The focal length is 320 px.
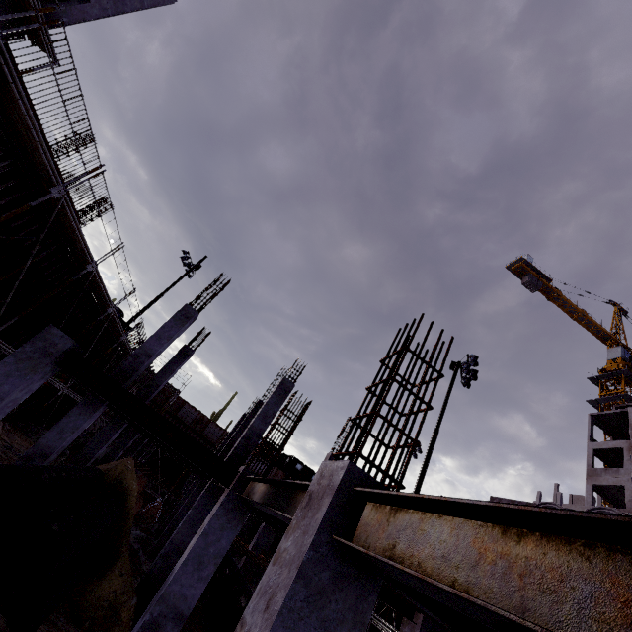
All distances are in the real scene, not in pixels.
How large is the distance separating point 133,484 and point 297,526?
37.3 ft

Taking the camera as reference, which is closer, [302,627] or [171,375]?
[302,627]

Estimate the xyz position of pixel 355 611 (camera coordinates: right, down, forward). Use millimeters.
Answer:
(271, 2007, 2145)

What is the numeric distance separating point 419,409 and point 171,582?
5714 millimetres

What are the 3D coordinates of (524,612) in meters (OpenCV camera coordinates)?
(0.76, 1.08, 1.15)

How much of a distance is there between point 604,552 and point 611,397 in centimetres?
6376

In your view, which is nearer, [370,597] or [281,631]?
[281,631]

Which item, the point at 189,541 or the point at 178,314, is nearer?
the point at 189,541

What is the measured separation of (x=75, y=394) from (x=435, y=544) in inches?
912

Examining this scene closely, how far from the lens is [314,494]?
8.89 feet

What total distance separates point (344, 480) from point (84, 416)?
11044 mm

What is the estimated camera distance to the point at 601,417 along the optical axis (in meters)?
36.7

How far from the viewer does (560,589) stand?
3.63 ft

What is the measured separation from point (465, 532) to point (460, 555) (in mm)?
103

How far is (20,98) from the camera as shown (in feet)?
22.4

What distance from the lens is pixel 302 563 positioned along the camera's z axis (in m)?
2.15

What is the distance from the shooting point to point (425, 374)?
3264 millimetres

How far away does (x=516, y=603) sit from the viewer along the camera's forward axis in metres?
1.19

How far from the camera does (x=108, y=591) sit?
8.37 meters

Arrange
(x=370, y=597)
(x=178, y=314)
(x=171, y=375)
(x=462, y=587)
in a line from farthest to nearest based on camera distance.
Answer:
1. (x=171, y=375)
2. (x=178, y=314)
3. (x=370, y=597)
4. (x=462, y=587)

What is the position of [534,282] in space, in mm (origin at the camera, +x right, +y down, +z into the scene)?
(35907, -5431, 51875)

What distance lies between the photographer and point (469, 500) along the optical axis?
148 cm

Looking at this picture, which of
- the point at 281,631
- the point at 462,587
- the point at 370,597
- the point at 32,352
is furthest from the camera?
the point at 32,352
